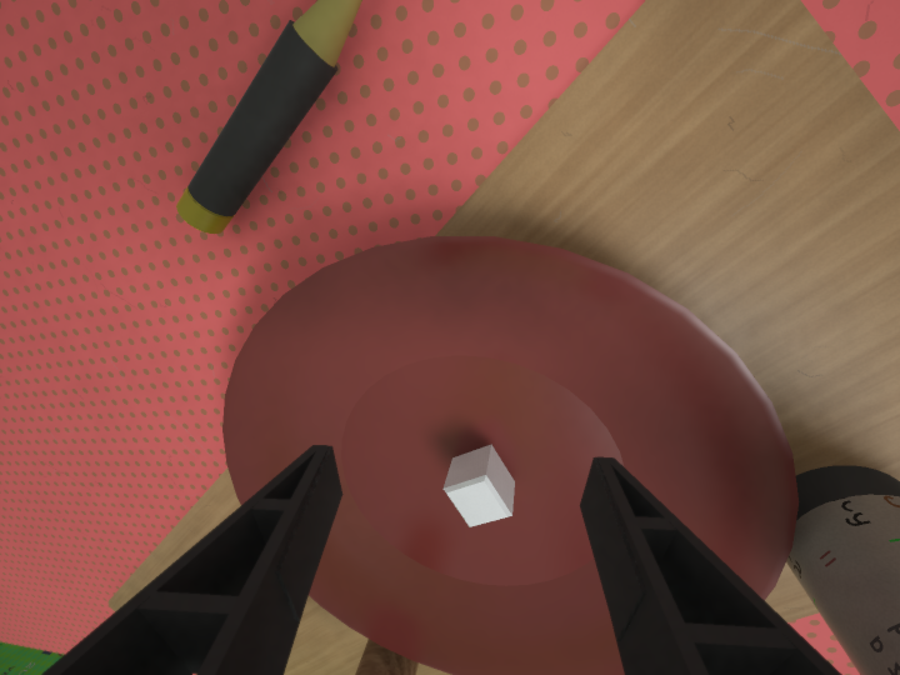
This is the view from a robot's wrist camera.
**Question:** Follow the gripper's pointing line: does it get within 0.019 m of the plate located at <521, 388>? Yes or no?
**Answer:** No

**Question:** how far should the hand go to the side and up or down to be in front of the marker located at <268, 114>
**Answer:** Adjust 0.067 m left and 0.077 m up.

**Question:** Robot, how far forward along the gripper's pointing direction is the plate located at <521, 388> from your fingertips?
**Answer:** 0.062 m ahead.

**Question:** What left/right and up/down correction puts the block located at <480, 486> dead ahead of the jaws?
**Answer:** I'd say 0.008 m right and 0.052 m down.

